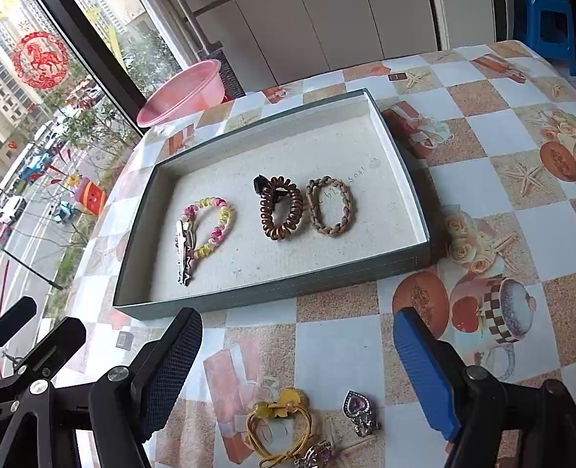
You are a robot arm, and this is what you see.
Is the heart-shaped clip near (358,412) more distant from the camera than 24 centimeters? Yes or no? no
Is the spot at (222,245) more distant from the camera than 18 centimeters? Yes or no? yes
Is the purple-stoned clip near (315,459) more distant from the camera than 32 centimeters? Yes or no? no
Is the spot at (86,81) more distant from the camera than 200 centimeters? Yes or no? no
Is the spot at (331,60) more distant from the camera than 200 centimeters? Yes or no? no
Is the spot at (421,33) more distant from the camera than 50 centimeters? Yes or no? yes
